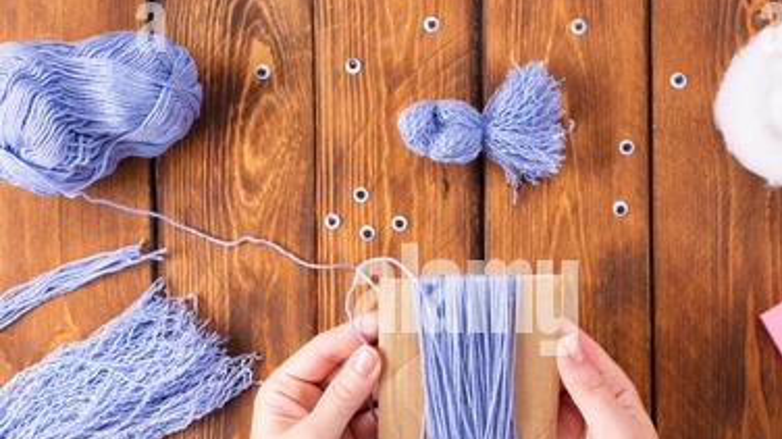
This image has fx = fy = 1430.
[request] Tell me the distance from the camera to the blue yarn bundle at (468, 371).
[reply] Approximately 74.6 cm.
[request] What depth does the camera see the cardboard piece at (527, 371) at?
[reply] Approximately 75.1 cm.
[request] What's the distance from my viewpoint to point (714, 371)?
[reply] Approximately 82.4 cm.
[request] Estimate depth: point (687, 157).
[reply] Approximately 82.9 cm.
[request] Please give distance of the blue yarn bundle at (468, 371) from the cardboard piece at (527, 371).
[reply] Approximately 3.1 cm.
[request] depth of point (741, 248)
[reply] Approximately 82.8 cm.
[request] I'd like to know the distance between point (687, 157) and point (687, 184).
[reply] Approximately 1.6 cm.
